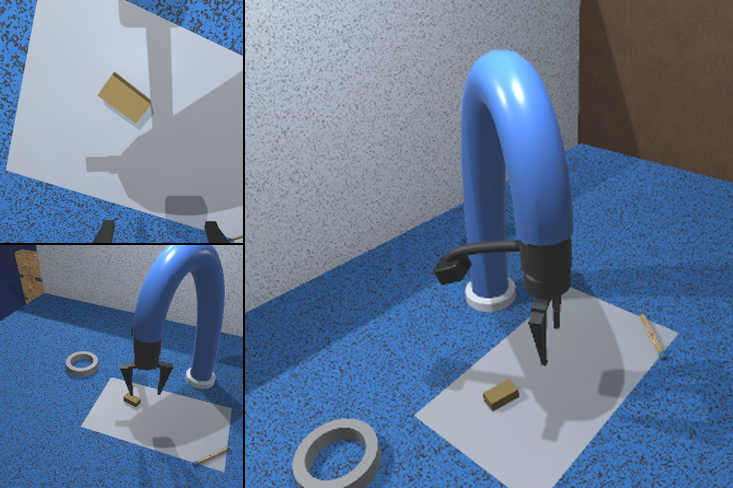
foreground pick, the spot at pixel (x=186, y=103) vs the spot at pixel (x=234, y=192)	the spot at pixel (x=186, y=103)
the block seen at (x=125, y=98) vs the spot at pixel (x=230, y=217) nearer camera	the block seen at (x=125, y=98)
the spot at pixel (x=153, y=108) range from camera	20.1 cm
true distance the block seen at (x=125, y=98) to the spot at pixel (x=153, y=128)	4.9 cm
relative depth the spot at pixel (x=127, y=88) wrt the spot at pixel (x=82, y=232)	-9.6 cm
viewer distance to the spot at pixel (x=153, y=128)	20.9 cm
